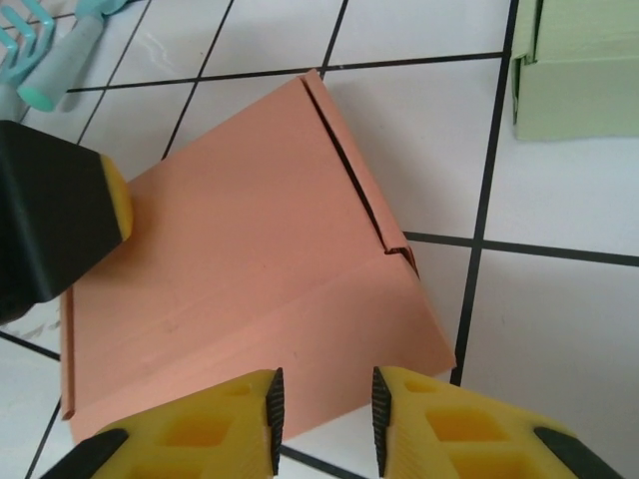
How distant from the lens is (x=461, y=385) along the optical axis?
0.146 meters

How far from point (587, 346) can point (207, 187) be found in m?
0.156

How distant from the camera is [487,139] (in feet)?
0.586

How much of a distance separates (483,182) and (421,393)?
0.403 ft

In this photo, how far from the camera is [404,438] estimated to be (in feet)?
0.204

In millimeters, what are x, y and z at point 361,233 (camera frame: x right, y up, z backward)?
(15, 4, -135)

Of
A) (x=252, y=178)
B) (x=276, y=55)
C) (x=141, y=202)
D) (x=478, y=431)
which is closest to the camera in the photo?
(x=478, y=431)

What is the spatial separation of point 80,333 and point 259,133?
0.115 meters

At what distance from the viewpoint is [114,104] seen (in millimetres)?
308

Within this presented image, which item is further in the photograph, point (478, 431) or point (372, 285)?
point (372, 285)

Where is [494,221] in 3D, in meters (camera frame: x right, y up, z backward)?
(0.073, 0.009, -0.164)

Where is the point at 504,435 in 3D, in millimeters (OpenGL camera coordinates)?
(29, -30, -60)

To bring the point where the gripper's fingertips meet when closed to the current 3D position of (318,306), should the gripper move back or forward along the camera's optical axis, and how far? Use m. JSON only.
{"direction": "forward", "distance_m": 0.039}

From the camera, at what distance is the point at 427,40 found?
0.213 m

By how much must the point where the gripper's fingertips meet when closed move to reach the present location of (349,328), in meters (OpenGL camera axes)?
(0.008, 0.007, -0.035)

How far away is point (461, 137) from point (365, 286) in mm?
99

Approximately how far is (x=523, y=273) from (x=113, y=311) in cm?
16.6

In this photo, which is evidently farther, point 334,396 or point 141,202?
point 141,202

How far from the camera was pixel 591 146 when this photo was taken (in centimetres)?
16.0

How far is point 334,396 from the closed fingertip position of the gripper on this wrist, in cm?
3.9

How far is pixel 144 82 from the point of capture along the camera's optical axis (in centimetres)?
30.3

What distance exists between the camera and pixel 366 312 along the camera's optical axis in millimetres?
127

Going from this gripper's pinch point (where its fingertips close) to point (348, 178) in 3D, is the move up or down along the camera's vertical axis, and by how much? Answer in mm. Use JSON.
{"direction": "up", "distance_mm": 58}

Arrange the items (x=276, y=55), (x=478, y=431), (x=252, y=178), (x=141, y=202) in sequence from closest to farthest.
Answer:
(x=478, y=431)
(x=252, y=178)
(x=141, y=202)
(x=276, y=55)

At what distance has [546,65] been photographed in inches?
5.37

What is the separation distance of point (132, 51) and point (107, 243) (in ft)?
0.815
